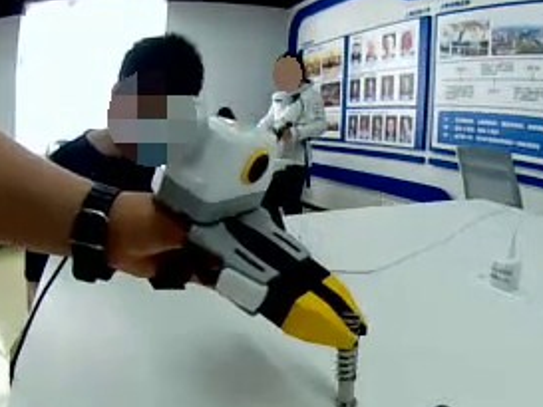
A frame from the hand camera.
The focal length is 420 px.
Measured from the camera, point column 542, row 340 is 0.35 m away.
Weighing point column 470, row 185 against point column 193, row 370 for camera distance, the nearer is point column 193, row 370.
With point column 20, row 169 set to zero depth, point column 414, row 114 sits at 2.71 m.
